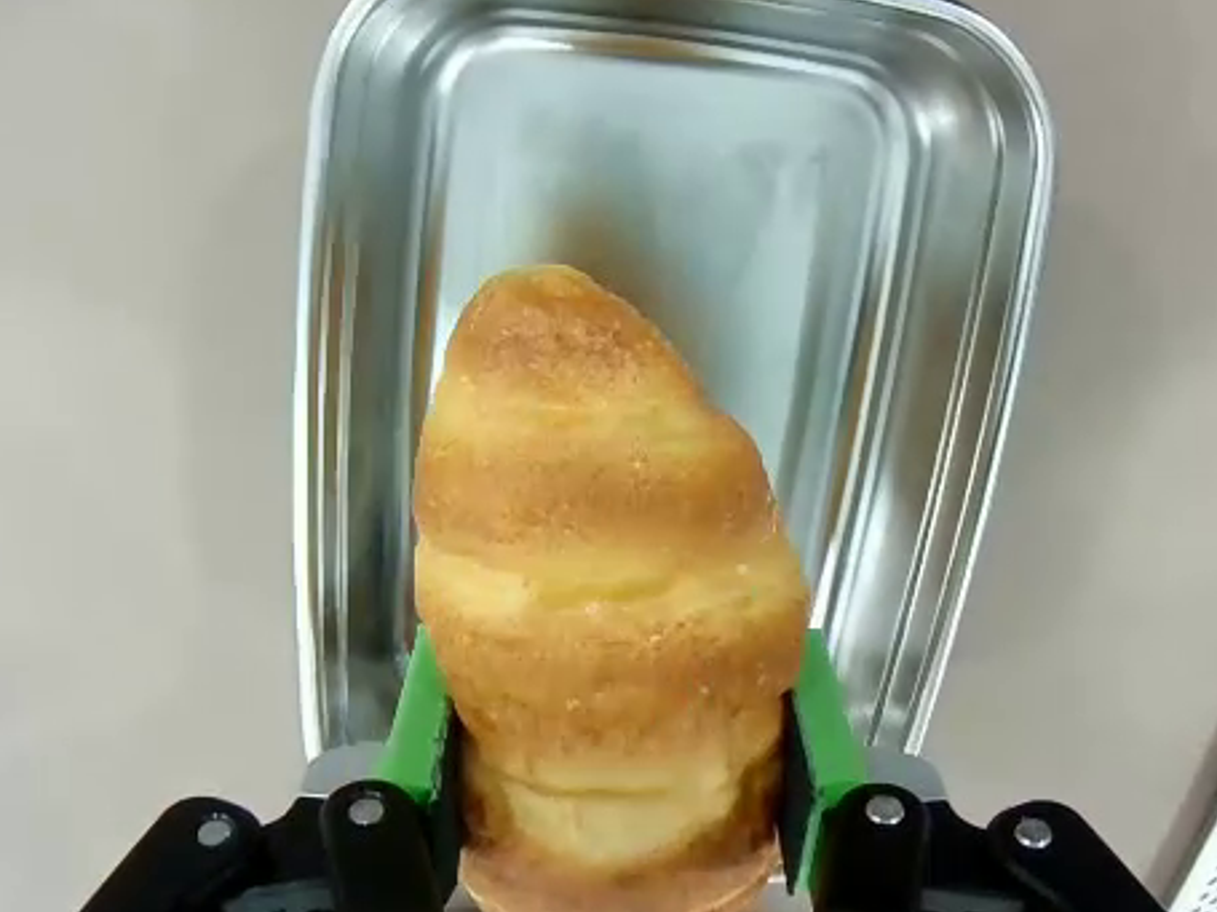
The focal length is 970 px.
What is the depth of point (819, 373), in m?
0.220
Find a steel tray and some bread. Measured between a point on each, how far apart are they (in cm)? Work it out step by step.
Steel tray: at (686, 183), depth ≈ 20.6 cm
Bread: at (608, 589), depth ≈ 11.1 cm
Gap across the image ≈ 6.9 cm
Depth gap = 20.6 − 11.1 = 9.5 cm
Distance = √(gap across the image² + depth gap²) = √(6.9² + 9.5²) = 11.7 cm
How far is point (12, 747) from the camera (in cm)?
25.1
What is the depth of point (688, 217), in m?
0.209
